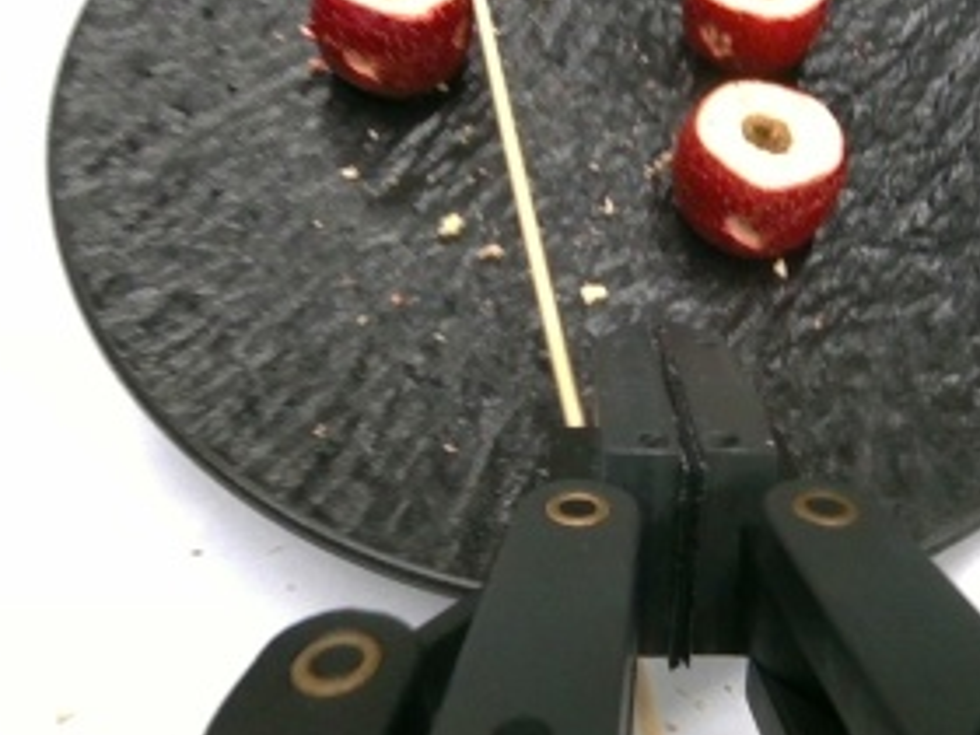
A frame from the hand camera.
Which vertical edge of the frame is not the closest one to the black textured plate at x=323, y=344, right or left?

right

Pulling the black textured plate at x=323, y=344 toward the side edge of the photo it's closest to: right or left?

left

